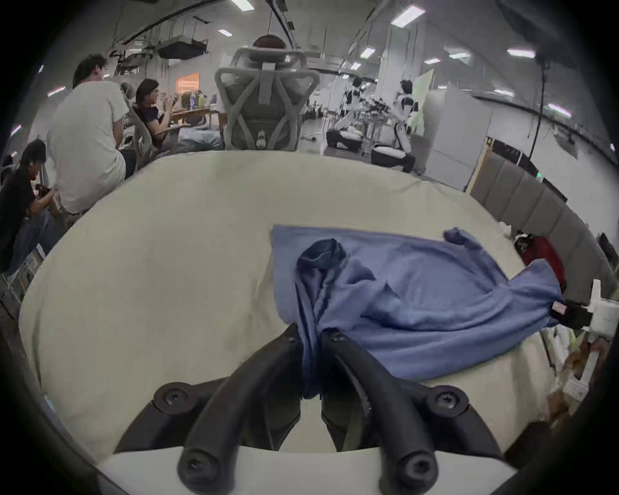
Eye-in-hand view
Input: Estimate the camera's range to the point at [222, 321].
Output: The depth is 20.9 cm.
Input: Estimate the camera's range to the point at [372, 195].
Output: The depth is 55.2 cm.
Input: Estimate the camera's range to the point at [258, 103].
Output: The depth is 70.1 cm.
Input: Estimate the camera's range to the point at [346, 154].
Output: The depth is 295.4 cm.
Input: Estimate the camera's range to the point at [425, 106].
Output: The depth is 228.4 cm.
Input: Estimate the camera's range to the point at [191, 194].
Output: The depth is 44.4 cm.
